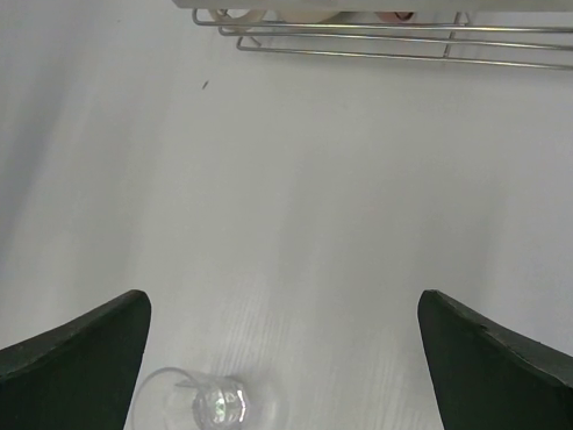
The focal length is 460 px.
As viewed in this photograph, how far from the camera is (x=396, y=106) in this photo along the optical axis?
367mm

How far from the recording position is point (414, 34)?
37.7 cm

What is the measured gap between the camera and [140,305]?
140 millimetres

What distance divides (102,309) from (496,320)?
257mm

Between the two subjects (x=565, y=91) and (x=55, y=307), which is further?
(x=55, y=307)

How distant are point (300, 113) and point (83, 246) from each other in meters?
0.267

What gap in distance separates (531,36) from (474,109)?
66 mm

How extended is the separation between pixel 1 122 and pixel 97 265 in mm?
293

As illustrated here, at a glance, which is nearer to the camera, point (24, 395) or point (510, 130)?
point (24, 395)

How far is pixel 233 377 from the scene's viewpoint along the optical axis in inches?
14.31

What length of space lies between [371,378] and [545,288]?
13.0 centimetres

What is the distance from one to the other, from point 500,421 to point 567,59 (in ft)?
1.032

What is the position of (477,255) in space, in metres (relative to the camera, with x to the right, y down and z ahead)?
(0.131, 0.028, 0.309)

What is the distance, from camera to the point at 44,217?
0.518 m

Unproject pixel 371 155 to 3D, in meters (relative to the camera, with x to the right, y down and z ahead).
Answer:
(0.068, -0.047, 0.365)

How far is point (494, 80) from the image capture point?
338mm

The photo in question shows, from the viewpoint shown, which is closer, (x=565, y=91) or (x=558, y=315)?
(x=558, y=315)

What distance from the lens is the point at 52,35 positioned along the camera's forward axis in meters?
0.614

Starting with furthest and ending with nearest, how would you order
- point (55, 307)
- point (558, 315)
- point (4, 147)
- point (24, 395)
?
point (4, 147) → point (55, 307) → point (558, 315) → point (24, 395)

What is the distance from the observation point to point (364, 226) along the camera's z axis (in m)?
0.350

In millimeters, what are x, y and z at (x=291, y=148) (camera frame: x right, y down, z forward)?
(4, -58, 400)

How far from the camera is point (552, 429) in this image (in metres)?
0.073

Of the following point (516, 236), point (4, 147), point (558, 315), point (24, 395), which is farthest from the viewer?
point (4, 147)
